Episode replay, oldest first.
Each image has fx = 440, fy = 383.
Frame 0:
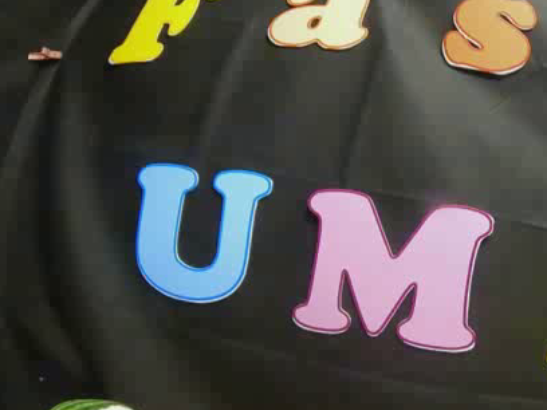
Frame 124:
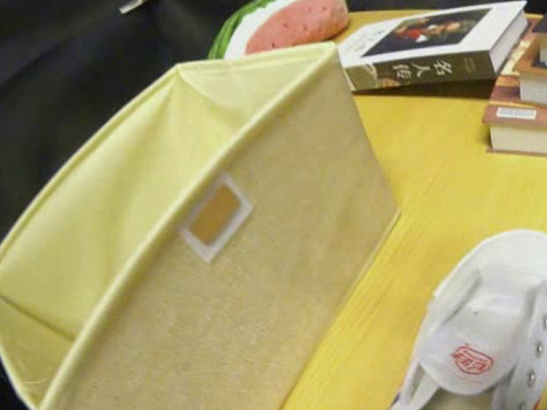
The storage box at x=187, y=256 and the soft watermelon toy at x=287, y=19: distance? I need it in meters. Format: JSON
{"estimate_m": 0.51}
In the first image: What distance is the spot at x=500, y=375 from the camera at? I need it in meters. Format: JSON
{"estimate_m": 0.68}
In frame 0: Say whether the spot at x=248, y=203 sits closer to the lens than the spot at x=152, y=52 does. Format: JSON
{"estimate": true}
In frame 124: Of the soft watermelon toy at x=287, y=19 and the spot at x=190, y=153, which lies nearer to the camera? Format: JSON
{"estimate": "spot at x=190, y=153"}
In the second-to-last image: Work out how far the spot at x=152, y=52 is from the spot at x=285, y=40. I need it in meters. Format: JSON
{"estimate_m": 0.38}
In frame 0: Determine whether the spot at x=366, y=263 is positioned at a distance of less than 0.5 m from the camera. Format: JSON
{"estimate": false}
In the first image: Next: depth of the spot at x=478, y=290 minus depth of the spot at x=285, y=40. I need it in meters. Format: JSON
{"estimate_m": -0.22}
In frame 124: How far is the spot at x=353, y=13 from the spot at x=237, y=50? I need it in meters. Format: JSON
{"estimate_m": 0.33}
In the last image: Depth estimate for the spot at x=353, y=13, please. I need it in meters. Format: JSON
{"estimate_m": 0.79}
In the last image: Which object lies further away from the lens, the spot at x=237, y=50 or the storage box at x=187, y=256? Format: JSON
{"estimate": "spot at x=237, y=50"}
